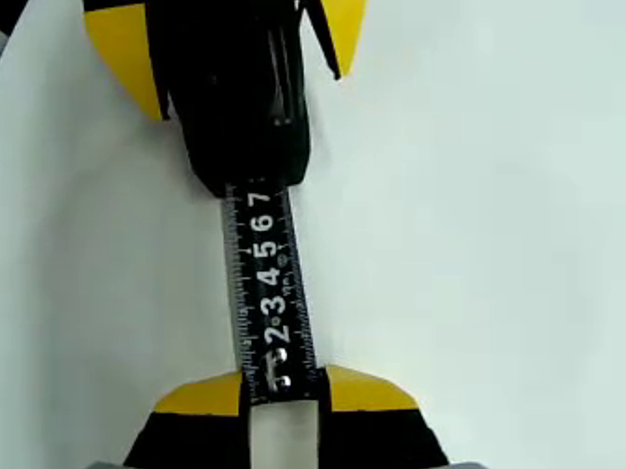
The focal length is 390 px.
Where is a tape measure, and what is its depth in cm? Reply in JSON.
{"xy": [272, 334], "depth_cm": 12.2}
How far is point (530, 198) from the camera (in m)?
0.149
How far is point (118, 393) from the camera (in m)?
0.123
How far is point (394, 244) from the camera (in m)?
0.144
